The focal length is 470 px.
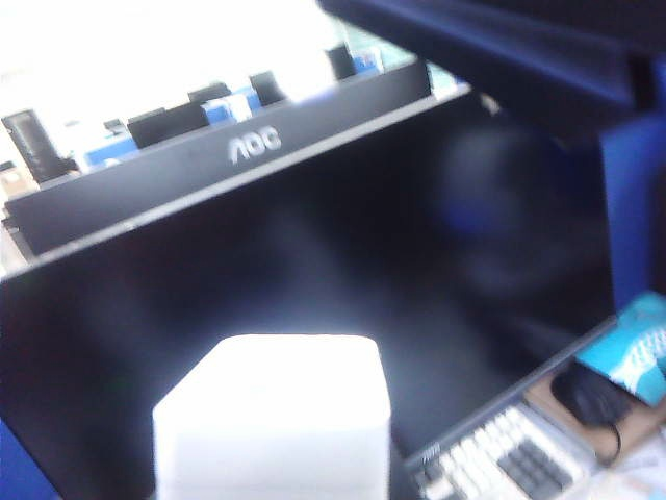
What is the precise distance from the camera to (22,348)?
327 millimetres

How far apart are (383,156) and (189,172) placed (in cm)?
32.1

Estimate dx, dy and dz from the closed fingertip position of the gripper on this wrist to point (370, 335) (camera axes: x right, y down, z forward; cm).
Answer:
(3.7, 4.4, 35.9)

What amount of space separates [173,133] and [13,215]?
3148mm

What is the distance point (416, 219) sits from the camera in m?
0.443

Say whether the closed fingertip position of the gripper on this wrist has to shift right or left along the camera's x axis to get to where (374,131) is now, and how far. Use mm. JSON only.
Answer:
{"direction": "right", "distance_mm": 37}

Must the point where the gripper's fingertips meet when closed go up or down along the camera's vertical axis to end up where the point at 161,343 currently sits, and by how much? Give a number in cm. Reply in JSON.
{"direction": "down", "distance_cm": 3.3}

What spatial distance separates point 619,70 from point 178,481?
10.1 cm

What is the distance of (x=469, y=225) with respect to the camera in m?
0.475

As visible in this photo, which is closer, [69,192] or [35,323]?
[35,323]

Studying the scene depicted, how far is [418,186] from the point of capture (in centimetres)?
43.5

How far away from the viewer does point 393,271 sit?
44.6 cm

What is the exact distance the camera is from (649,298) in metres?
0.834

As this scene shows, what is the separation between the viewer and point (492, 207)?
483 millimetres

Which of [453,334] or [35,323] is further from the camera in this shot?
[453,334]

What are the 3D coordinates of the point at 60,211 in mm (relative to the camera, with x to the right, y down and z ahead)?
(-341, -47, 576)

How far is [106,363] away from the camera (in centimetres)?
35.3

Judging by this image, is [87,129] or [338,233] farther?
[87,129]

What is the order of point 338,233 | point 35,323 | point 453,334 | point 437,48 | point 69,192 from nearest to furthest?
point 437,48
point 35,323
point 338,233
point 453,334
point 69,192

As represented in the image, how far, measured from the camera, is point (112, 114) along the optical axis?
5093 mm

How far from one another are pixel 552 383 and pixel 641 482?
0.594ft

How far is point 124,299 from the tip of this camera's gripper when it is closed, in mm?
292

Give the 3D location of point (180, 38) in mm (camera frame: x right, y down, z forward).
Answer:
(-1725, -2279, 5081)

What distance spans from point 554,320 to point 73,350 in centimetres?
50.3

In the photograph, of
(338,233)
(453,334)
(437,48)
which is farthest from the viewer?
(453,334)

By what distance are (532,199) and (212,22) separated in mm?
5483

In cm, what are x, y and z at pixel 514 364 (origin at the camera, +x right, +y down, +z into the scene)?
(20.3, 13.3, 55.8)
